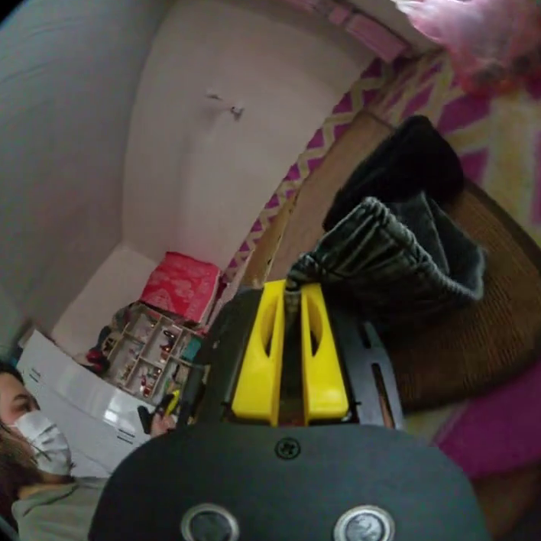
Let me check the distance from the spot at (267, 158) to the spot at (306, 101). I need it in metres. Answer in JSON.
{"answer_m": 0.70}
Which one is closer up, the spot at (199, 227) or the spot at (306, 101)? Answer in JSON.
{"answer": "spot at (306, 101)"}
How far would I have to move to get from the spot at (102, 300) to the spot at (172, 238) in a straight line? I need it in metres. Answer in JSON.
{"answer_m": 1.57}
